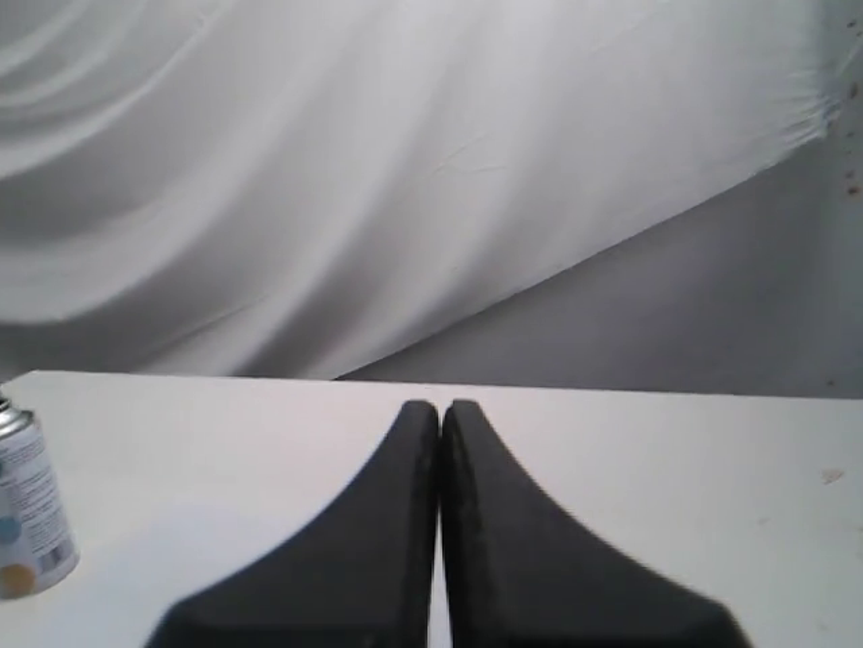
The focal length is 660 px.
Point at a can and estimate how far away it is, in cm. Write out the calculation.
Position in the image: (27, 506)
Edges: (39, 424), (39, 591)
Span in pixels = 591 - 424 = 167 px
Physical span: about 12.9 cm
Depth = focal length * physical span / span in pixels = 660 * 12.9 / 167 = 51.0 cm
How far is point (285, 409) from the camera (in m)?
0.77
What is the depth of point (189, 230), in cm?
112.2
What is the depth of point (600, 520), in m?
0.50
